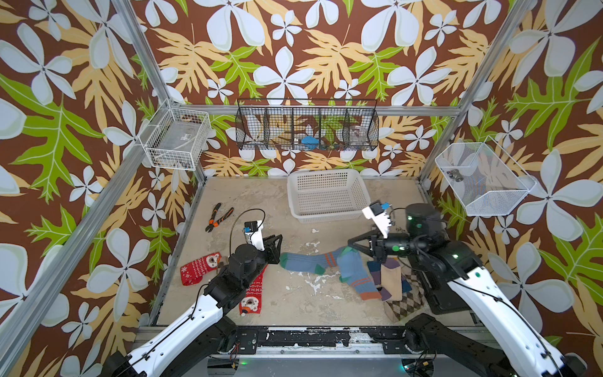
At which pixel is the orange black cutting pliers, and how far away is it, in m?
(213, 222), 1.043 m
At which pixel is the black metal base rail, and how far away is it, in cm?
(256, 341), 75.3 cm
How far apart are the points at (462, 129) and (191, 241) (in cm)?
125.9
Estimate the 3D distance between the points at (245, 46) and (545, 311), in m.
1.195
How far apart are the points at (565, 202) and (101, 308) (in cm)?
124.0
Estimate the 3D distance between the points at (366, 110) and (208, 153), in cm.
76.7
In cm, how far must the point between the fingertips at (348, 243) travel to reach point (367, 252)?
6.1
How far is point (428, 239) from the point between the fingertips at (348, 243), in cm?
20.4
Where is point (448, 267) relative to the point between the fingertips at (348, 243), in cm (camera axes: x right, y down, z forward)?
16.3, 1.5, -18.0
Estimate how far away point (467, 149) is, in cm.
94.7
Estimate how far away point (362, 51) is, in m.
0.796
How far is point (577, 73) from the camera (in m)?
0.553
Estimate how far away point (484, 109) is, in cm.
84.7
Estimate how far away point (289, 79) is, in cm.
86.6
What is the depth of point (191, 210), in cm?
114.7
